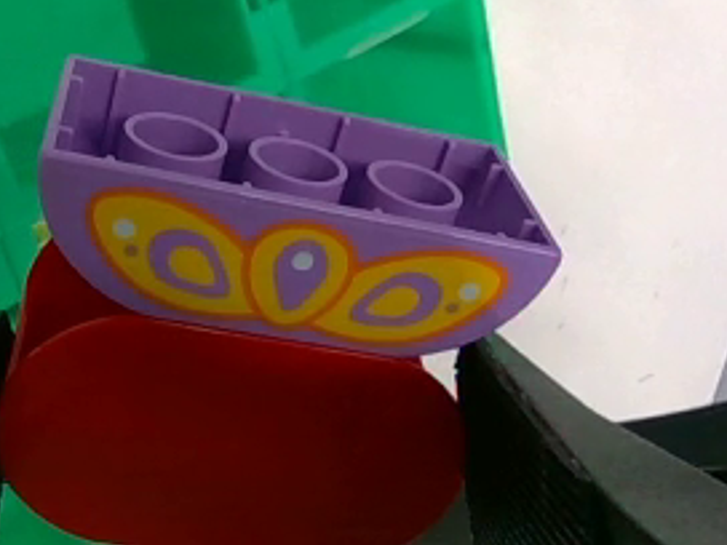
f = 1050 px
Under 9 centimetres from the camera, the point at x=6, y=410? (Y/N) N.
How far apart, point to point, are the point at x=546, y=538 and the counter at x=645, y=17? Approx. 64.3 centimetres.
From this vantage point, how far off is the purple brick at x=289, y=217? Approx. 11.6 centimetres.
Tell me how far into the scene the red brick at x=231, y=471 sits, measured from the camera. Approx. 14.1 centimetres.
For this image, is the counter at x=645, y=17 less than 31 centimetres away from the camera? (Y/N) N.
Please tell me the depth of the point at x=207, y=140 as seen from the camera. Approx. 12.4 centimetres.
